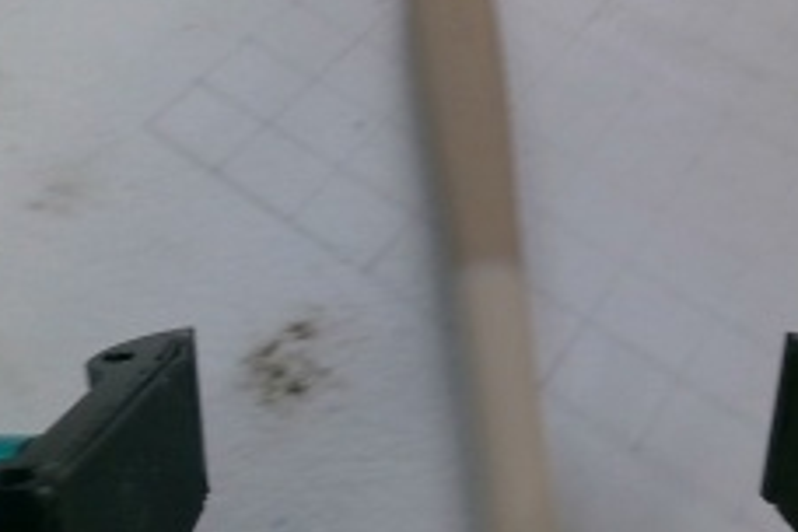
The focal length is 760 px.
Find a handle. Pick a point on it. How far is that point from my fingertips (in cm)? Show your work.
Where the fingertips would meet: at (474, 389), depth ≈ 11.4 cm
Handle: at (484, 323), depth ≈ 17.2 cm
Forward = object depth - fingertip depth = 17.2 - 11.4 = 5.8 cm
Right of the fingertips ≈ 0.7 cm
Down from the fingertips ≈ -1.1 cm
Distance = √(forward² + right² + down²) = √(5.8² + 0.7² + (-1.1)²) = 5.9 cm
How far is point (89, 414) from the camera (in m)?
0.077
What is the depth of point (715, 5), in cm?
22.4
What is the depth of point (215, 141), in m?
0.193
